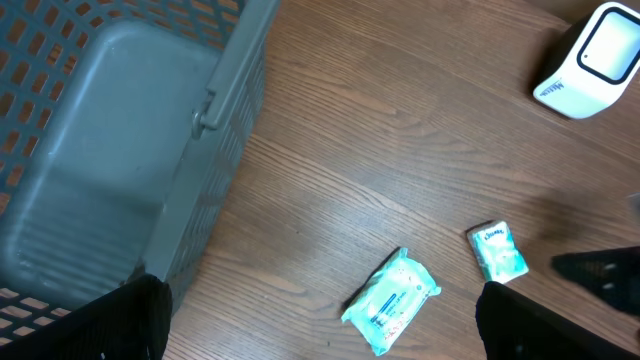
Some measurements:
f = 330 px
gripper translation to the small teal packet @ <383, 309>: 8.0 cm to the right, then 26.1 cm down, then 23.2 cm forward
